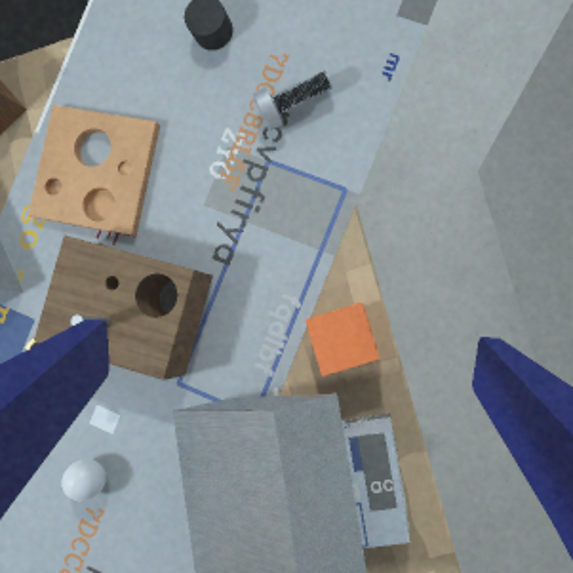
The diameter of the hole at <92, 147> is 32 millimetres.
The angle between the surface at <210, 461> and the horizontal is 44°.
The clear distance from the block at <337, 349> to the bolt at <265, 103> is 151 millimetres.
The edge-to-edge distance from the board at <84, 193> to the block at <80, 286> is 12 millimetres.
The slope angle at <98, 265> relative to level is 0°.
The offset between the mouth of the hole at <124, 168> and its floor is 3 millimetres.
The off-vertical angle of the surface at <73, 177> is 90°.
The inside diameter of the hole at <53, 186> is 15 millimetres.
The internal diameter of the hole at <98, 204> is 28 millimetres.
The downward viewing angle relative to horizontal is 78°.
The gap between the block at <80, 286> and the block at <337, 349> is 87 millimetres.
